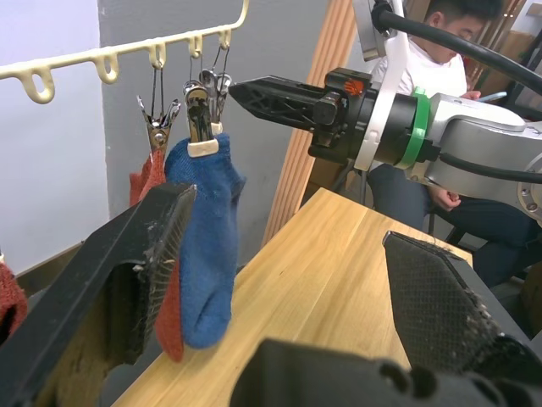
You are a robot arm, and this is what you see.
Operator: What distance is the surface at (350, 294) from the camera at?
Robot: roughly 0.433 meters
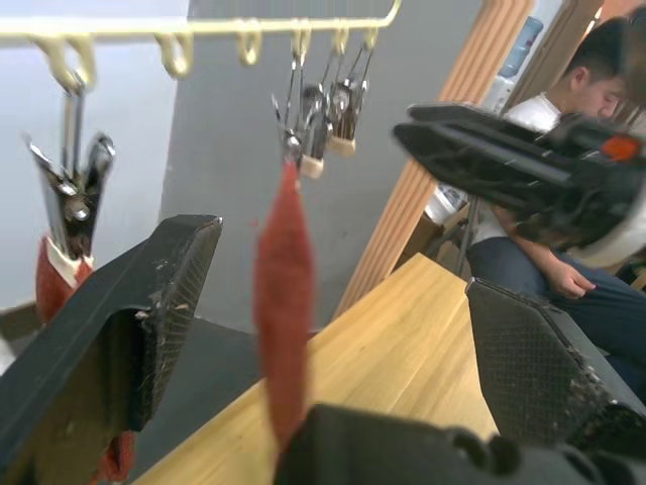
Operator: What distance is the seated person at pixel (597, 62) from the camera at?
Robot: roughly 0.915 meters
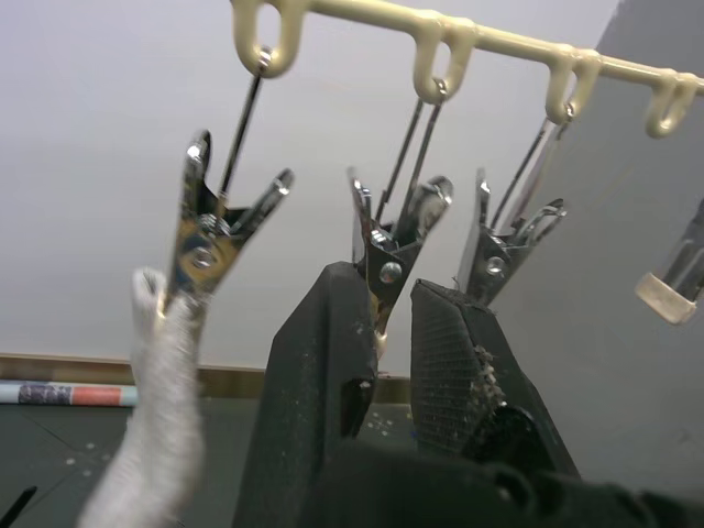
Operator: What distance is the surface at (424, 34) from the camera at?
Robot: roughly 0.161 meters
